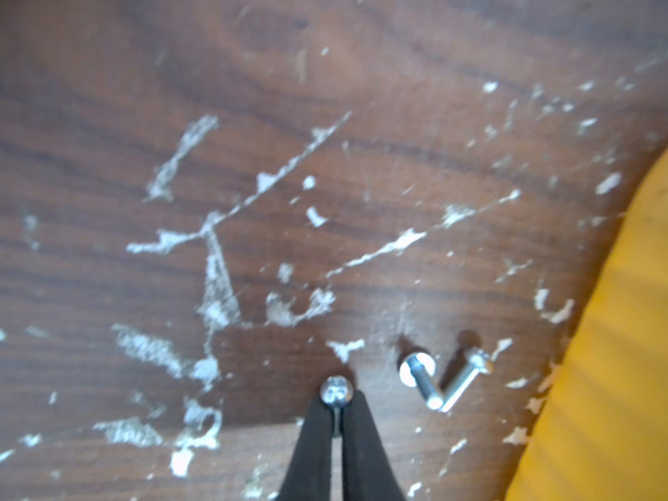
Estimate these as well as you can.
> In this photo, does the spot at <325, 453> lie less than 0.11 m from the point the shot was taken from? (yes/no)
yes
> Which one is closer to the lens, the spot at <224, 112> or the spot at <182, 426>, in this image? Use a full sentence.
Depth-wise, of the spot at <224, 112> and the spot at <182, 426>, the nearer is the spot at <224, 112>.
> Estimate depth: the spot at <172, 416>. (in m) Use a full sentence.
The image puts the spot at <172, 416> at a depth of 0.091 m.
> does the spot at <493, 284> sit further than 0.04 m away from the lens
(yes/no)
yes
> Guess how far the spot at <630, 21> is from the lens. (in m) Use a full sentence.
Measured from the camera, the spot at <630, 21> is 0.077 m away.
